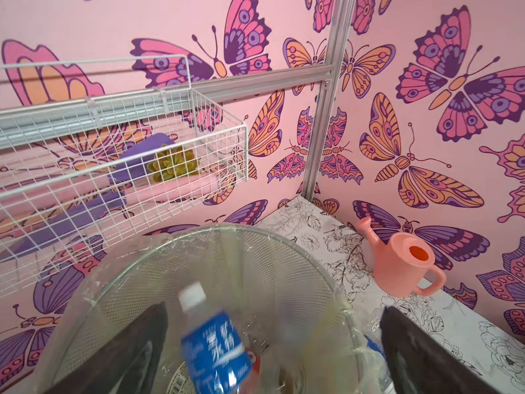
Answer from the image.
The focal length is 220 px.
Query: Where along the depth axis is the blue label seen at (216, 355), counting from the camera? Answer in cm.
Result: Around 24.0cm.
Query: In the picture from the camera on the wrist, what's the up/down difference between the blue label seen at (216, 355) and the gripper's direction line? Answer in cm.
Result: Down 16.7cm.
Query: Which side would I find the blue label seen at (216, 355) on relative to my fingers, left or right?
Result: Left.
